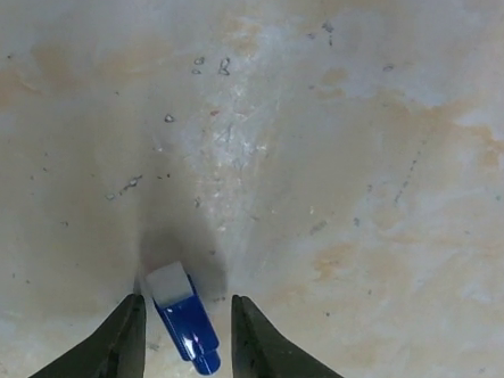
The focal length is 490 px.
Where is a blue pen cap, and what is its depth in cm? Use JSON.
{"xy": [187, 328], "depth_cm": 15.0}
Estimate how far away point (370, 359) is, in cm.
19.0
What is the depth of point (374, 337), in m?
0.184
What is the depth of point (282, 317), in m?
0.169
